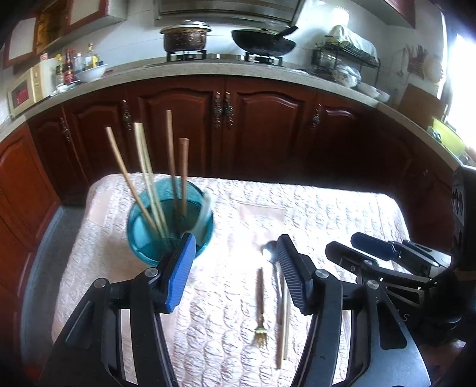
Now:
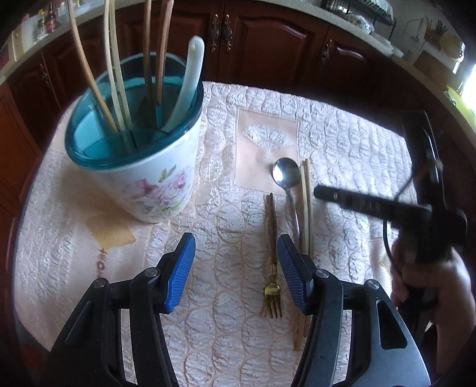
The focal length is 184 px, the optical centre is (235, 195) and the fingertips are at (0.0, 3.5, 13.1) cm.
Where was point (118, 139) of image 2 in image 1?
[161, 243]
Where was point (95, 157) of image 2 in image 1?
[147, 252]
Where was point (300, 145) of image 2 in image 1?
[285, 227]
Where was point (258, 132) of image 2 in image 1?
[253, 220]
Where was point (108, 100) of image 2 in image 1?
[148, 209]
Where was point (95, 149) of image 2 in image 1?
[147, 248]
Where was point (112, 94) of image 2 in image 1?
[152, 206]
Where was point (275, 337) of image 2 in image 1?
[263, 359]
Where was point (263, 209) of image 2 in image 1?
[256, 279]
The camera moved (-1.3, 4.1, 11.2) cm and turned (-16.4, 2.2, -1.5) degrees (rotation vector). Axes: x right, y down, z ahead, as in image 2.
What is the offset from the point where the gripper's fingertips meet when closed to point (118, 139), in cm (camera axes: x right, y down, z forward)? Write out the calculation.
In image 1: (161, 243)
Lens distortion: too large to triangulate
Estimated depth: about 12.4 cm
Right of the camera: about -9.7 cm
Down from the camera: about -4.6 cm
Offset = (right, down, depth) - fingertips = (-9.7, -4.6, 12.4) - (0.0, 3.5, 13.1) = (-9.7, -8.1, -0.7) cm
Is that point where the fingertips would close? no
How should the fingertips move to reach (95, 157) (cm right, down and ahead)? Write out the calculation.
In image 1: (147, 252)
Lens distortion: too large to triangulate
Estimated depth: about 11.7 cm
Right of the camera: about -11.6 cm
Down from the camera: about -3.1 cm
Offset = (right, down, depth) - fingertips = (-11.6, -3.1, 11.7) - (0.0, 3.5, 13.1) = (-11.6, -6.6, -1.4) cm
Is that point where the fingertips would close? no
